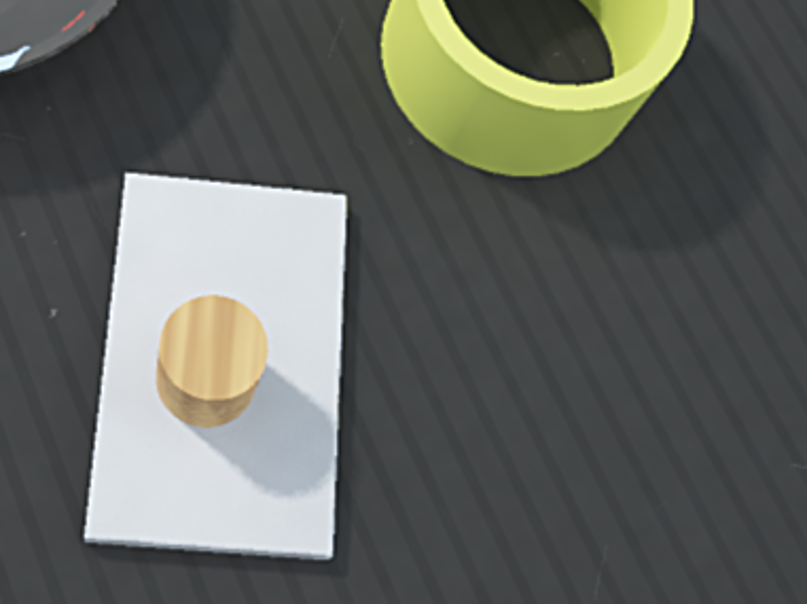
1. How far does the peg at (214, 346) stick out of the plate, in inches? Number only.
1.2
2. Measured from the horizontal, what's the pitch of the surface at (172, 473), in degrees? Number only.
0
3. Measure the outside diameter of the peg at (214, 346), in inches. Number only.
1.2
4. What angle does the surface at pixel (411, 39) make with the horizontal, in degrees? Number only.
90
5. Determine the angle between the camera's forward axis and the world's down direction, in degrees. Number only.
23
